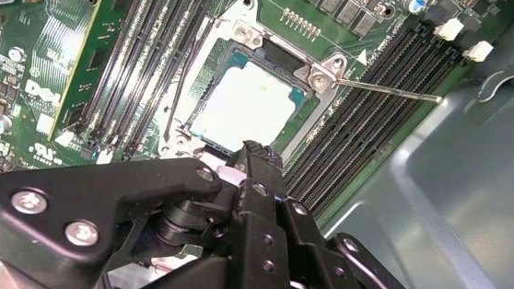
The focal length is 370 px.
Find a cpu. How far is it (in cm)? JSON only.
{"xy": [251, 103], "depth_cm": 19.6}
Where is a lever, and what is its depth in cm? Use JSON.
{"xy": [388, 89], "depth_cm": 19.6}
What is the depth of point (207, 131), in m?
0.207
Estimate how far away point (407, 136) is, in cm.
21.6
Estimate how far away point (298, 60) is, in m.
0.190
